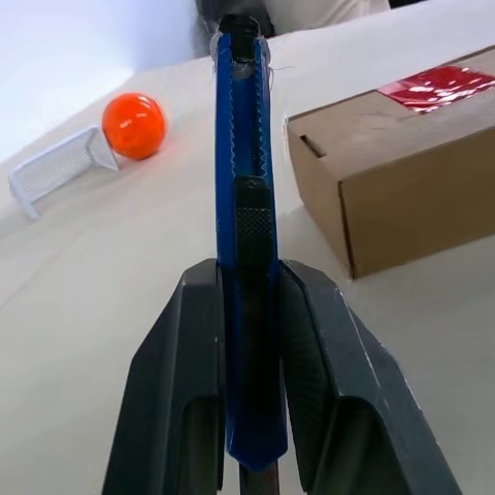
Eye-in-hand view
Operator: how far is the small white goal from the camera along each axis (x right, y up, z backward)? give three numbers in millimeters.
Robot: (-173, 83, -429)
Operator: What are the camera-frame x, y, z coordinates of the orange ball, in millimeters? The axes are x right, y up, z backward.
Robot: (-90, 130, -424)
